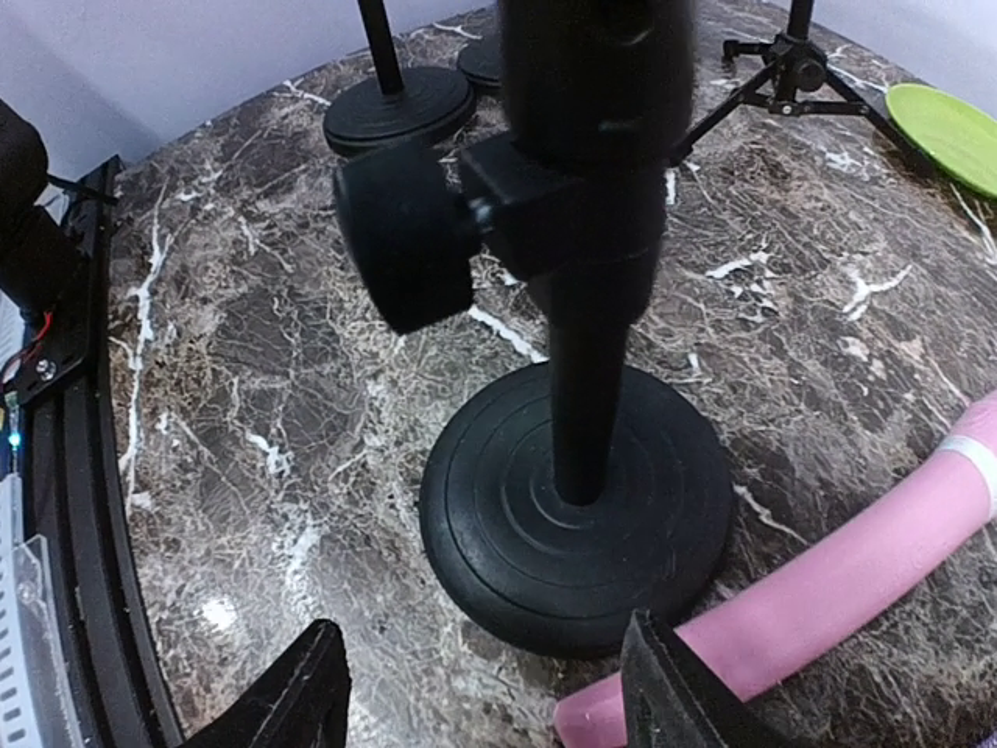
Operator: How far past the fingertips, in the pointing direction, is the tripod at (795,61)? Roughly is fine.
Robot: 25 centimeters
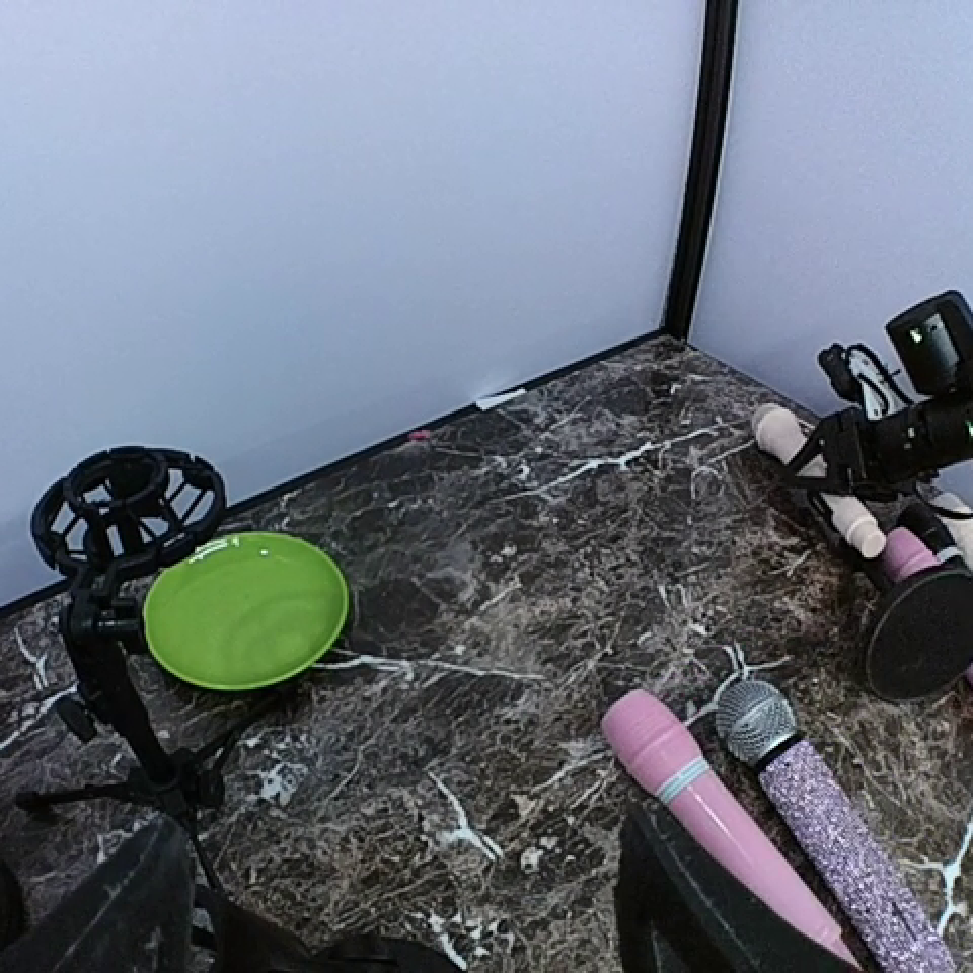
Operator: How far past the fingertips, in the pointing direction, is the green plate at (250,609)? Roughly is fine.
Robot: 36 centimeters
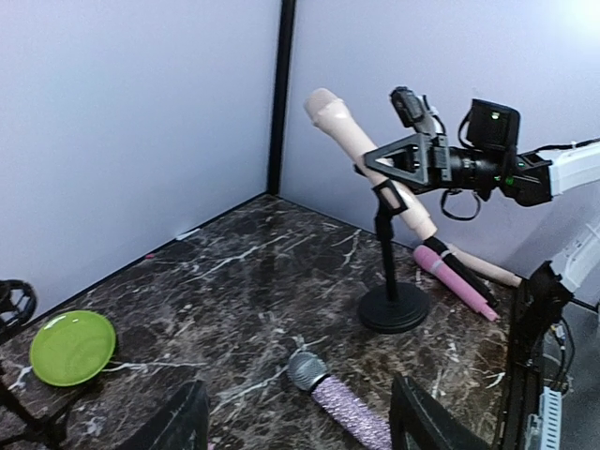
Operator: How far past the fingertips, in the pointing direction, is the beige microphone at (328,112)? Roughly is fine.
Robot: 34 centimeters
